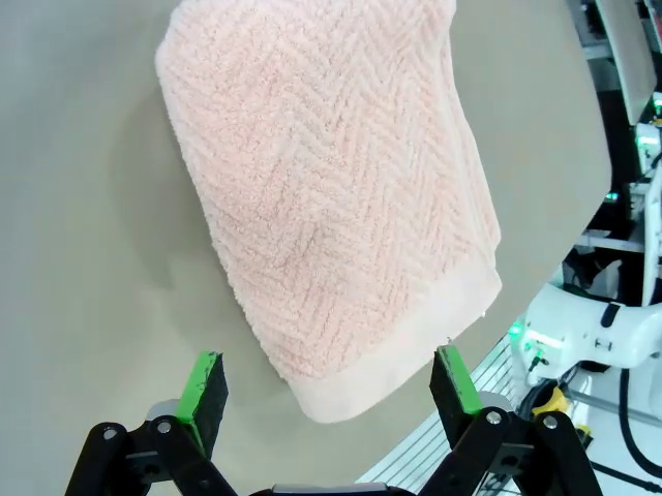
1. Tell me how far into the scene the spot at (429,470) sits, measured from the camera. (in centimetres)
59.4 centimetres.
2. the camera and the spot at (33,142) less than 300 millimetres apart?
Yes.
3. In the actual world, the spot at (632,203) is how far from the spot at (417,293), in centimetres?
222.3 centimetres.
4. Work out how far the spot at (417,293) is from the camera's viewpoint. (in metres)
0.227 metres.
